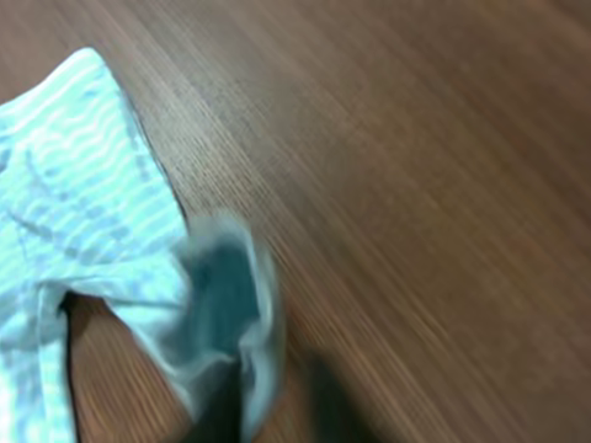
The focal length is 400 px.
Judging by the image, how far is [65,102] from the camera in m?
0.26

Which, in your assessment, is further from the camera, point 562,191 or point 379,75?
point 379,75

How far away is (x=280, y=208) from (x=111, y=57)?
6.38 inches

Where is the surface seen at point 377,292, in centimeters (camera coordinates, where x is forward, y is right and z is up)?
(20.7, 4.2, -3.7)

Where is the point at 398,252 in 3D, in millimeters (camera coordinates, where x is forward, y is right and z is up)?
(214, 55, -17)

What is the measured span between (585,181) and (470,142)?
65 millimetres

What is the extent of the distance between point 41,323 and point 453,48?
29.5cm

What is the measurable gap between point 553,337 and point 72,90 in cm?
31.5

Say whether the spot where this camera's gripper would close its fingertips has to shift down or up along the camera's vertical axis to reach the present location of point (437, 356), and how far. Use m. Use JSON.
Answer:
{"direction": "down", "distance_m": 0.031}

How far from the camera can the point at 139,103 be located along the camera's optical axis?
0.25m

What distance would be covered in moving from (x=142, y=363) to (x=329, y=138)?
0.16 metres

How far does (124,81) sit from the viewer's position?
0.26 meters

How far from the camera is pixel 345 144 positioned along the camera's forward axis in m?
0.24

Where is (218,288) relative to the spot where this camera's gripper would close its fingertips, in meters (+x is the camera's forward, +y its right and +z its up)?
(0.105, -0.036, 0.001)

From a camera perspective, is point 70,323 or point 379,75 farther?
point 379,75

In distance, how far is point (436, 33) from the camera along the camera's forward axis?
26.5 cm

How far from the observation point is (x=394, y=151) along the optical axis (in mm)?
235

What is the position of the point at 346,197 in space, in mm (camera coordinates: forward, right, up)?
(226, 29, 14)

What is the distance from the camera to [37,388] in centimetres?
19.5

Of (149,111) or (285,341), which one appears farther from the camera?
(149,111)

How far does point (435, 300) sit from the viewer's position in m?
0.20

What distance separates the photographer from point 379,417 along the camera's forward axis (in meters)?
0.19

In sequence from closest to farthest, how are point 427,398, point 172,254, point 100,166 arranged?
1. point 427,398
2. point 172,254
3. point 100,166

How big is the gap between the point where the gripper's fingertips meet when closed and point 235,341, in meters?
0.10

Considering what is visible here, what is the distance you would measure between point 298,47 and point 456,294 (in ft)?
0.60

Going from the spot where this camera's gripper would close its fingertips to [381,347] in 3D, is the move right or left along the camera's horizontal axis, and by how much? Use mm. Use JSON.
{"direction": "right", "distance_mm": 44}

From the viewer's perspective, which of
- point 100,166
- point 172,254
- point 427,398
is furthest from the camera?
point 100,166
